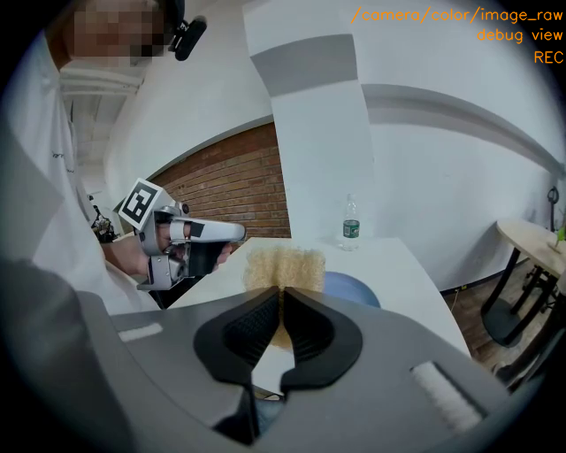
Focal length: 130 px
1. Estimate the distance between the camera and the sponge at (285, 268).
around 11.6 centimetres
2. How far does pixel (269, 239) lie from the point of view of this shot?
around 75.2 centimetres
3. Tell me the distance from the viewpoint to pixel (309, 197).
around 61.1 centimetres
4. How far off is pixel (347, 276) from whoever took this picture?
around 34.9 centimetres
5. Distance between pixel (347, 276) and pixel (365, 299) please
around 8.5 centimetres
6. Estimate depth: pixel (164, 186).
around 123.8 centimetres
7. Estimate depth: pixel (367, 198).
around 52.0 centimetres
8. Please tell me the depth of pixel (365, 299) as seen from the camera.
around 27.6 centimetres
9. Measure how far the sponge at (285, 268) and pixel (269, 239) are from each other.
around 64.4 centimetres
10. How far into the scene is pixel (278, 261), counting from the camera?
around 11.9 centimetres
